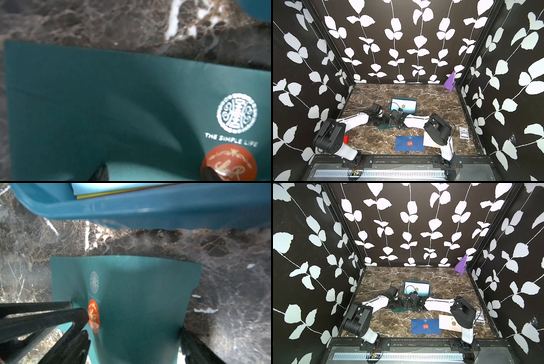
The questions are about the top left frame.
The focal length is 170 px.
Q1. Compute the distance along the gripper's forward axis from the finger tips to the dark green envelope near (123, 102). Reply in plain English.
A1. In the gripper's forward direction, the gap from the tips to the dark green envelope near (123, 102) measures 0.6 centimetres.

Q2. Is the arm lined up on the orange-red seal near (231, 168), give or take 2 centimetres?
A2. No

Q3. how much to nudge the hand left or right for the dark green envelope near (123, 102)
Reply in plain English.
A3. The sideways correction needed to align the end effector with the dark green envelope near (123, 102) is 1.4 centimetres left.

